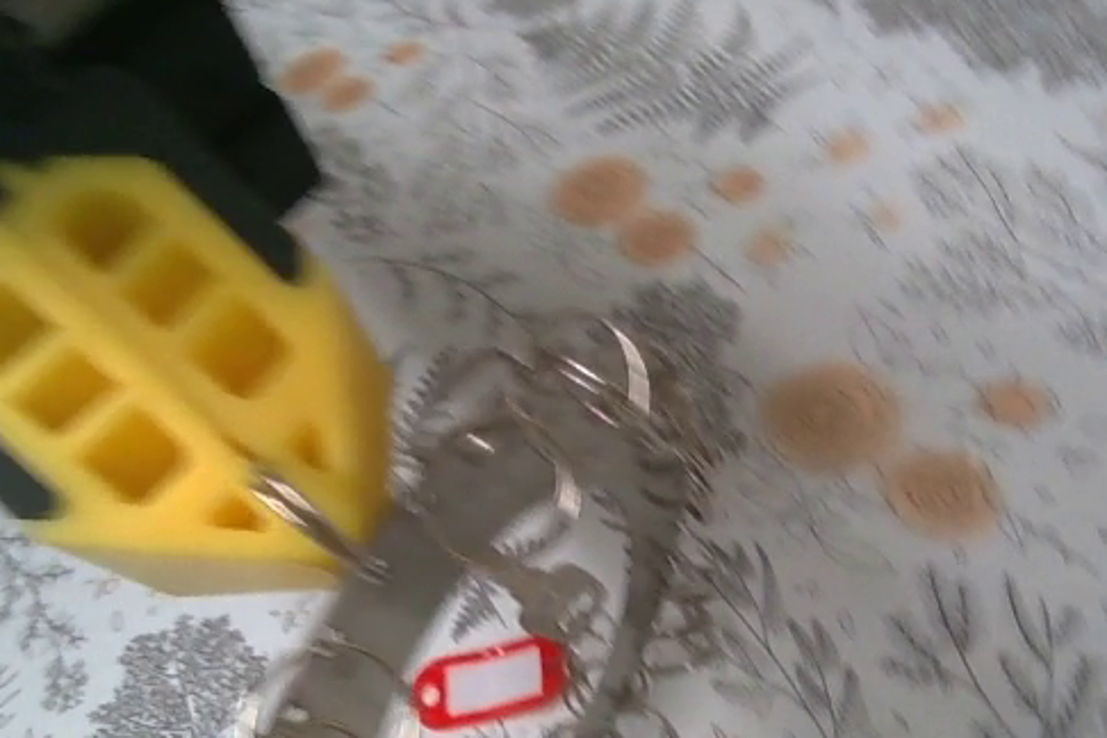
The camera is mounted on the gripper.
### In a per-half count of items, which half's total, right or left, does the wallpaper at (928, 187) add to?
right

### Reading the picture as a north-up map, is the red tag at (502, 679) further south than the wallpaper?
yes

### A mislabeled point sits on the wallpaper although it was supposed to mark the red tag at (502, 679). Is the mistake an offset to the right or left?
right

### If the photo is cropped starting at the upper edge, would the red tag at (502, 679) be removed before the wallpaper?
no

